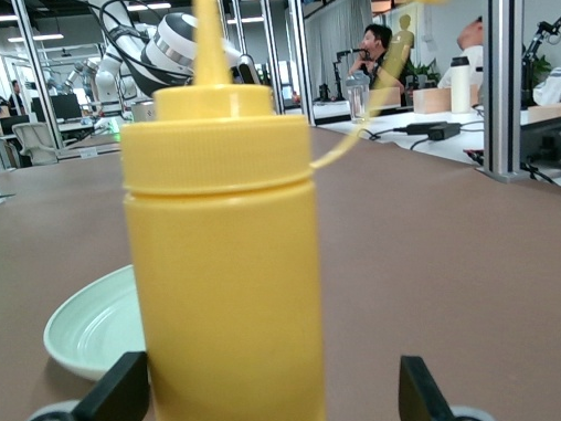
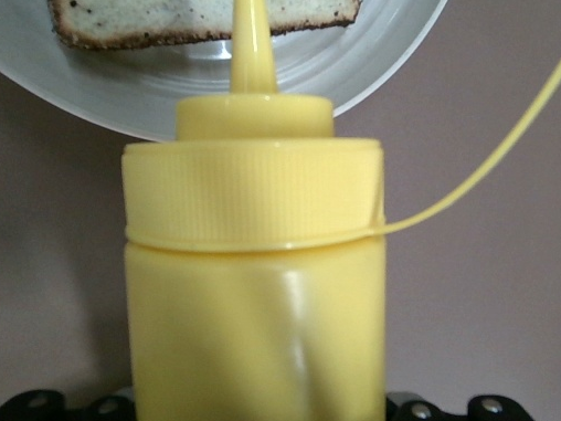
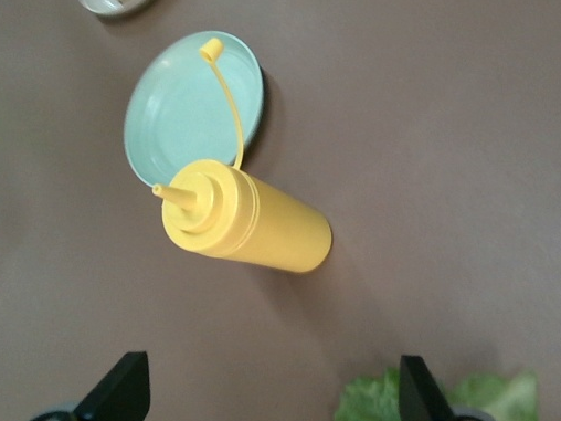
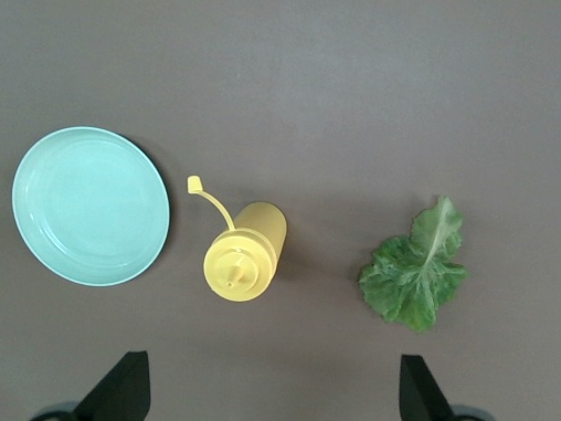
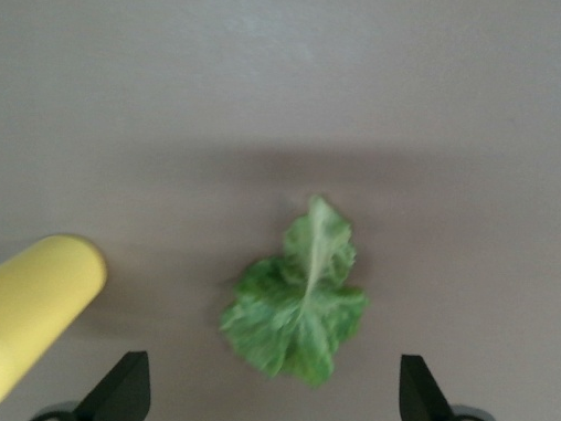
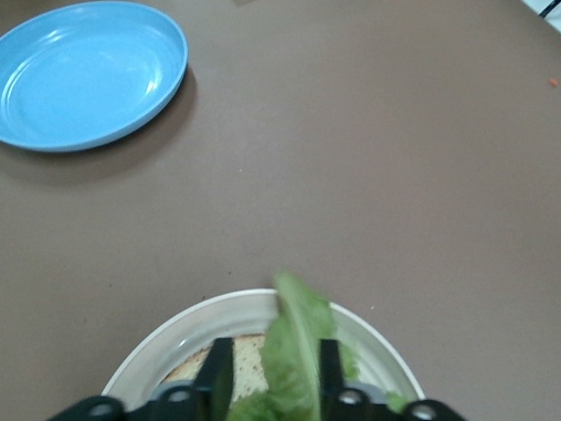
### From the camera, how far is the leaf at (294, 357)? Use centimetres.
23.9

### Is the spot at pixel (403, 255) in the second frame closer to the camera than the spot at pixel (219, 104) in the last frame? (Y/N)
Y

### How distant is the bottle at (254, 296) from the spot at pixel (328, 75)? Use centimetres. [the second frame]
12.6

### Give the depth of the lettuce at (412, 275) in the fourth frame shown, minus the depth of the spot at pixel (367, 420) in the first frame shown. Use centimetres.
28.7

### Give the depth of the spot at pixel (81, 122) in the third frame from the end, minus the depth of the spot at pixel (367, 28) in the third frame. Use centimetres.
10.2

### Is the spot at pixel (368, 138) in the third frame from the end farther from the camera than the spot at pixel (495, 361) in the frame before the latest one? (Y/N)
Y

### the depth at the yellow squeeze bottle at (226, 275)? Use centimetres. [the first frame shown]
11.6

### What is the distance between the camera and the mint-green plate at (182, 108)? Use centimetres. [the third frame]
53.0

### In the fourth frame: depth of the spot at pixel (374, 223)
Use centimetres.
52.1

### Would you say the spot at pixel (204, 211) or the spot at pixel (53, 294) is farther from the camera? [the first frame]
spot at pixel (53, 294)

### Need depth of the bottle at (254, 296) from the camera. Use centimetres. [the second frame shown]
7.7

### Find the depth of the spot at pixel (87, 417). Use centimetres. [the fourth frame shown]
11.7

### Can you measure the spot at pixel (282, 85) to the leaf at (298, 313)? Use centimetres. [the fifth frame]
18.6

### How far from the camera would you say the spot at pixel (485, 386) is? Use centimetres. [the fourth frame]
54.3

